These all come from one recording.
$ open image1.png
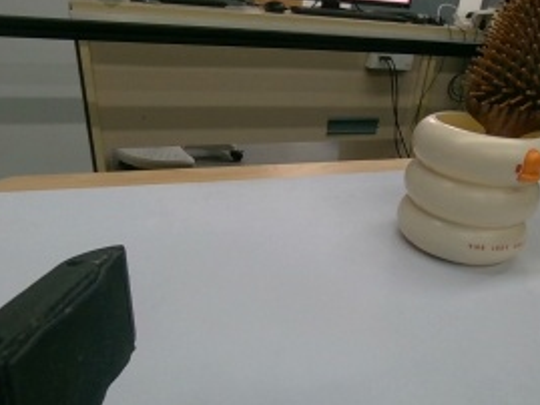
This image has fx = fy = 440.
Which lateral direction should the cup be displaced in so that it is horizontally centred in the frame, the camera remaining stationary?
Left.

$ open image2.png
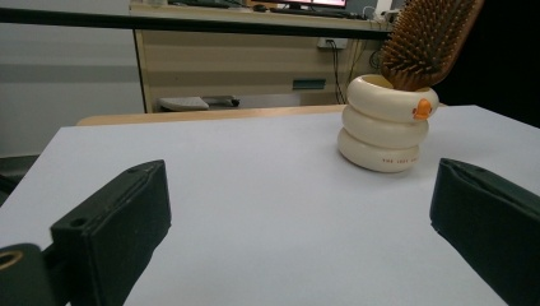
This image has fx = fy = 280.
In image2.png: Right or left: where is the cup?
Right.

